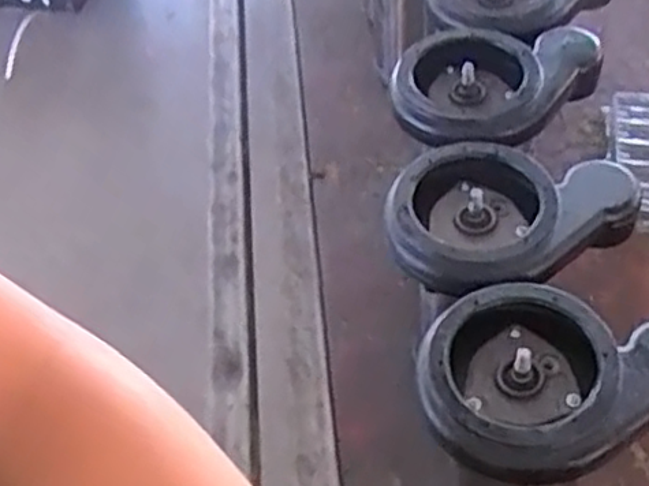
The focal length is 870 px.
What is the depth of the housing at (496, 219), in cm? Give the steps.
Edges: (385, 230), (640, 190)
Real size ≈ 17.2 cm
Size in pixels = √((640 - 385)² + (230 - 190)²) = 258 px
Distance from the camera = focal length · real size / size in pixels = 870 · 17.2 / 258 = 58.0 cm
